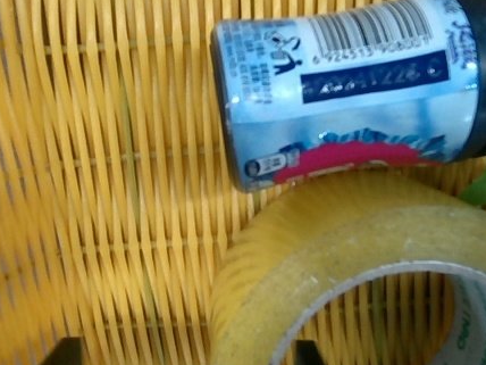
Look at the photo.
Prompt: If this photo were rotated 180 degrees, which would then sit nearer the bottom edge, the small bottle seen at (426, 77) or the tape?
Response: the small bottle

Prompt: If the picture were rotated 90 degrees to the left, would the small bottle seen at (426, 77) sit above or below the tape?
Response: above

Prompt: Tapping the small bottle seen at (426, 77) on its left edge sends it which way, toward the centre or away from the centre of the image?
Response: away from the centre

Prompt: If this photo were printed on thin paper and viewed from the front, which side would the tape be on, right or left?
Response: right

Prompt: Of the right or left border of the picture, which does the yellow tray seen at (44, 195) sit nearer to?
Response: left

